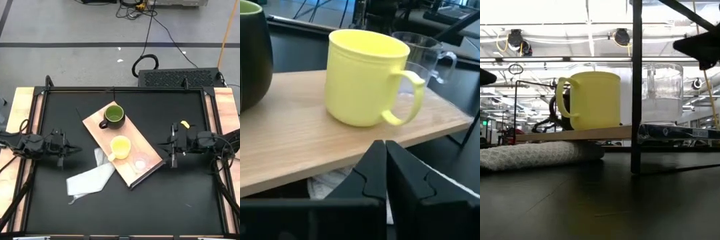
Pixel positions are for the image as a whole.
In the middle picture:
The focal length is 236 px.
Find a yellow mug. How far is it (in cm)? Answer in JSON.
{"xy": [365, 77], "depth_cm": 23.9}
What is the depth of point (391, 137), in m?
0.269
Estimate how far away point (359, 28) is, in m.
0.786
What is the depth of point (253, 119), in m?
0.256
